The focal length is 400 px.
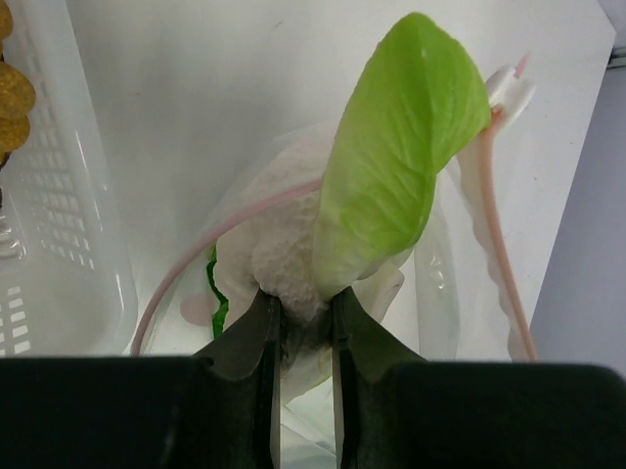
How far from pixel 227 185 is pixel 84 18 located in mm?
143

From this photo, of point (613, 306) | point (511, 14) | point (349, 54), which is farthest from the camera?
point (613, 306)

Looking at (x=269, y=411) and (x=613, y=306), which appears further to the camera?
(x=613, y=306)

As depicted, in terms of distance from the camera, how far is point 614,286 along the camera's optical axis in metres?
0.699

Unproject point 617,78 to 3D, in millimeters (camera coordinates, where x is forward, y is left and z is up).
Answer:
(750, -581, 299)

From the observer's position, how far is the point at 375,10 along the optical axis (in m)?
0.379

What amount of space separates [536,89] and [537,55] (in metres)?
0.046

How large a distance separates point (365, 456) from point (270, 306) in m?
0.058

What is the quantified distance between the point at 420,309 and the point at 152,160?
0.370m

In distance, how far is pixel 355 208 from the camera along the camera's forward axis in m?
0.105

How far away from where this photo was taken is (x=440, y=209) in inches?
19.45

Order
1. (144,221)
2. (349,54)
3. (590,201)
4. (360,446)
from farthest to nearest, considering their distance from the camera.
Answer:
(590,201) > (349,54) > (144,221) > (360,446)

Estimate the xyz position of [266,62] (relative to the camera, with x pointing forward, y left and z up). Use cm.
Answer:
(32.6, 3.8, 14.0)

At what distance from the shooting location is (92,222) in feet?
0.605

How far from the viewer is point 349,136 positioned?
0.324ft

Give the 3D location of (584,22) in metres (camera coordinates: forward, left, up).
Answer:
(0.624, -0.430, 0.336)

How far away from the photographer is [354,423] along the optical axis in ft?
0.235

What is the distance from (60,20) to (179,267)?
18.4cm

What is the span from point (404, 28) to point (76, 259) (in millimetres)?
199

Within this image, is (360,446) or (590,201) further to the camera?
(590,201)

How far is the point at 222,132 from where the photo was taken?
0.316m

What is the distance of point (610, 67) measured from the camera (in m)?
0.759

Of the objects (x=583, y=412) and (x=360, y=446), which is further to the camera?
(x=360, y=446)
